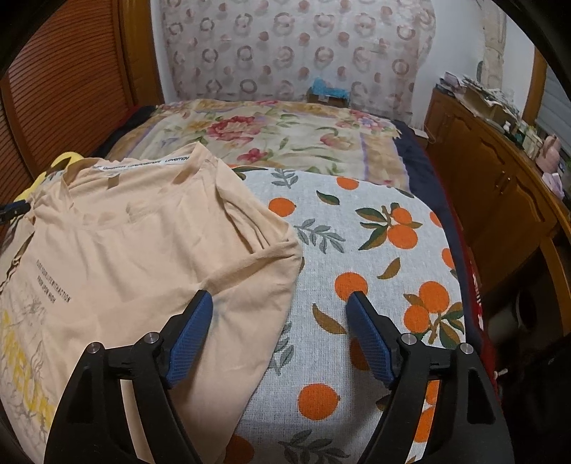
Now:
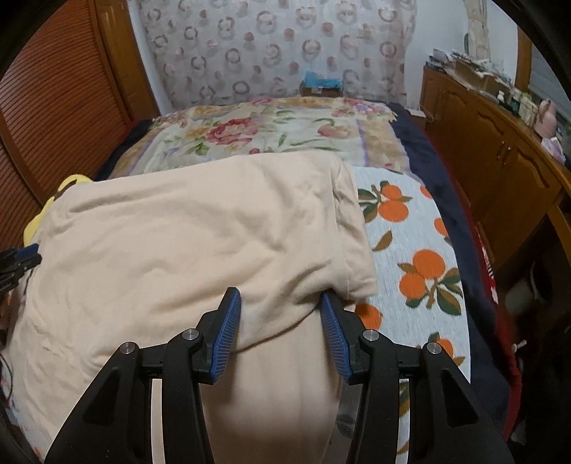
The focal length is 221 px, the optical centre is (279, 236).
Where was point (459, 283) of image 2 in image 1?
[461, 318]
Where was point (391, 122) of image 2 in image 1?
[394, 139]
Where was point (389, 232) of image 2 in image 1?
[397, 259]
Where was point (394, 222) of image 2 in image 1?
[403, 249]
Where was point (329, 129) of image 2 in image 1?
[332, 139]
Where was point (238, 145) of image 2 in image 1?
[238, 143]
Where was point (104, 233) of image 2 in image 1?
[88, 222]
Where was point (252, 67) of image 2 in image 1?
[262, 67]
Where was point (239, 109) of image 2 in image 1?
[244, 107]
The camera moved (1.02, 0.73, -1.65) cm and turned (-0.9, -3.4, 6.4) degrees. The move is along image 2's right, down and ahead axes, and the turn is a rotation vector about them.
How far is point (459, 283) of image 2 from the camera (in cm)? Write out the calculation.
Same point in image 1: (461, 318)
Lens distortion: too large to triangulate
Depth by eye ~ 11.5 cm
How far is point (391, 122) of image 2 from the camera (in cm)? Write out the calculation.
Same point in image 1: (394, 139)
Lens distortion: too large to triangulate
Depth by eye ~ 82.9 cm
